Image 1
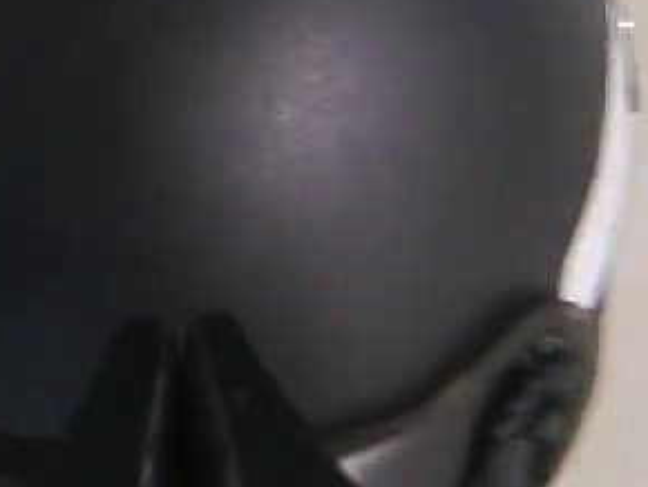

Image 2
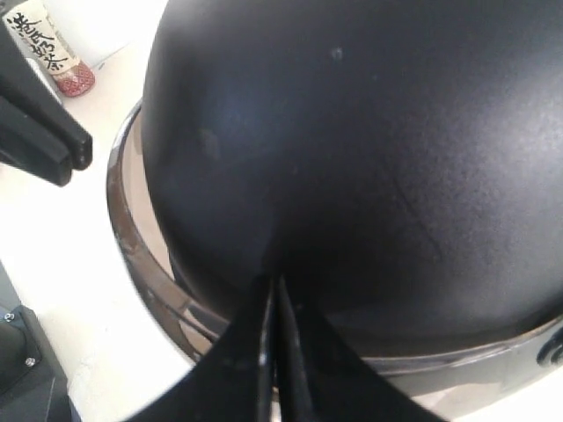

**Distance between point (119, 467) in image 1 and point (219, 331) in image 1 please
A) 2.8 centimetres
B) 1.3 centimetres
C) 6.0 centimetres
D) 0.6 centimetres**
A

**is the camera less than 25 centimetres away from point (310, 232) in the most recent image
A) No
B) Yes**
B

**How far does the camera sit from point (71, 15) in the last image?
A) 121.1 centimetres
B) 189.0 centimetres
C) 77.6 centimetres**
C

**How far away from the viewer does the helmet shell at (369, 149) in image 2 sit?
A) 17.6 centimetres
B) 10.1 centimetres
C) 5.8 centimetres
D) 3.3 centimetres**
B

